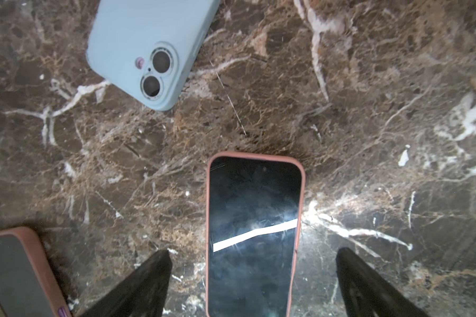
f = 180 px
Pushing it toward the image centre, which direction does the light-blue phone seen at column 147, row 36 go: left or right?
=> right
Which vertical line of a 3x3 composition grid lies farther from the light-blue phone seen at column 147, row 36: left or right?
=> right
